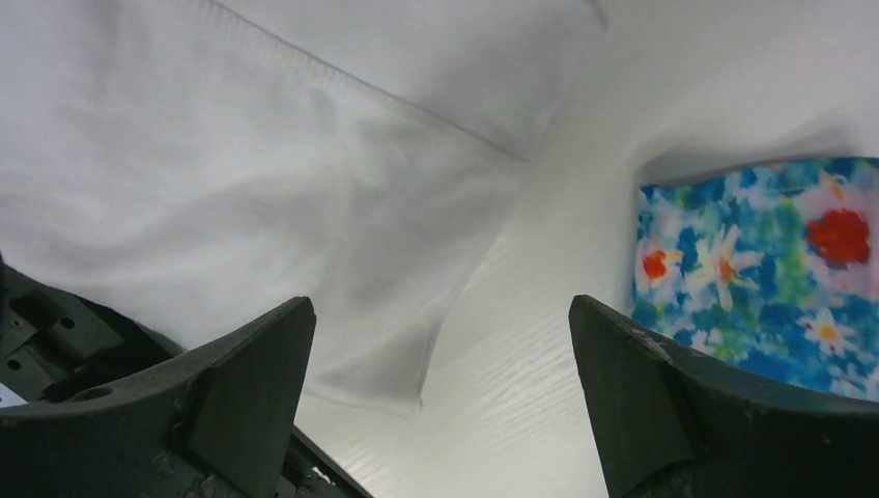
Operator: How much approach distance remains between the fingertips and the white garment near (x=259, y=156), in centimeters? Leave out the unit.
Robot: 7.6
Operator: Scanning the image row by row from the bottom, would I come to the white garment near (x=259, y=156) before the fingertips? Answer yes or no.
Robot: no
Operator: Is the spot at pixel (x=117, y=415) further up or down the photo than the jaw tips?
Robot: down
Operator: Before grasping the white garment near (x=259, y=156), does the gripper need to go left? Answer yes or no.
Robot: yes
